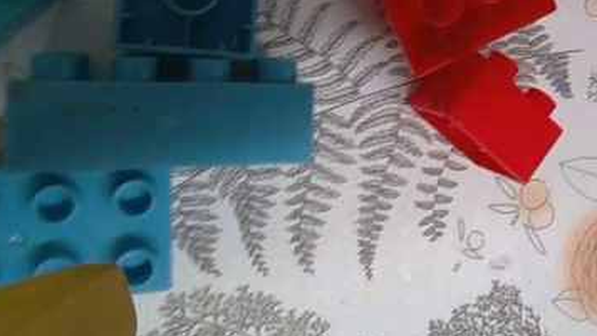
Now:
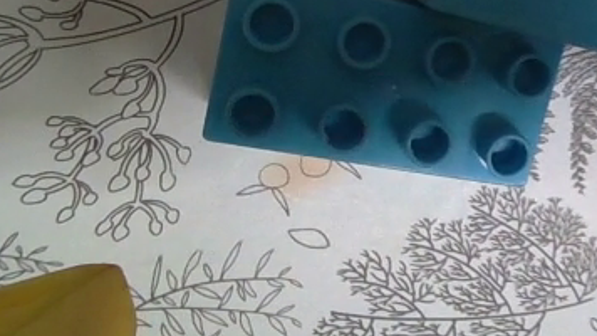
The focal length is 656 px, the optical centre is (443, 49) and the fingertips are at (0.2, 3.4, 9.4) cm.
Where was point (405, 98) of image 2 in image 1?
[33, 244]
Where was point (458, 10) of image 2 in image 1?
[29, 168]
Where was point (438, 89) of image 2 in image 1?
[56, 230]
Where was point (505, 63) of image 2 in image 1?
[112, 193]
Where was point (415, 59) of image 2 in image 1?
[25, 211]
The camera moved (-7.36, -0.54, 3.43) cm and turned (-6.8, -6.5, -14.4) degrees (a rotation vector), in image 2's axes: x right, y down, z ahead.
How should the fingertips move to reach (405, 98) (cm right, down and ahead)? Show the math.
Match in image 1: (33, 244)
Lens distortion: small
Without the rotation = (33, 244) rotated by (6.8, 6.5, 14.4) degrees = (113, 64)
Disparity in x = 113 − 405 = -292 px
Pixels from centre = 113 − 443 = -330 px
Depth = (focal length × move right − pixels from centre × move ahead) / disparity = (656 × (-7.36) − (-330) × 3.43) / (-292) = (-4828.16 − (-1131.9)) / (-292) = -3696.26 / (-292) = 12.7 cm
Right of the camera = (x − centre x) × depth / focal length = (405 − 443) × 12.7 / 656 = -0.7 cm
Down from the camera = (y − centre y) × depth / focal length = (98 − 49) × 12.7 / 656 = 0.9 cm
Offset = (right, down, depth) − fingertips = (-0.7, 0.9, 12.7) − (0.2, 3.4, 9.4) = (-0.9, -2.5, 3.3) cm
Between the fingers? no
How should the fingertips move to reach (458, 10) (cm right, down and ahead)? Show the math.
Match in image 1: (29, 168)
Lens distortion: small
Without the rotation = (29, 168) rotated by (6.8, 6.5, 14.4) degrees = (122, -5)
Disparity in x = 122 − 458 = -336 px
Pixels from centre = 122 − 443 = -321 px
Depth = (focal length × move right − pixels from centre × move ahead) / disparity = (656 × (-7.36) − (-321) × 3.43) / (-336) = (-4828.16 − (-1101.03)) / (-336) = -3727.13 / (-336) = 11.1 cm
Right of the camera = (x − centre x) × depth / focal length = (458 − 443) × 11.1 / 656 = 0.3 cm
Down from the camera = (y − centre y) × depth / focal length = (10 − 49) × 11.1 / 656 = -0.7 cm
Offset = (right, down, depth) − fingertips = (0.3, -0.7, 11.1) − (0.2, 3.4, 9.4) = (0.1, -4.1, 1.7) cm
Between the fingers? no
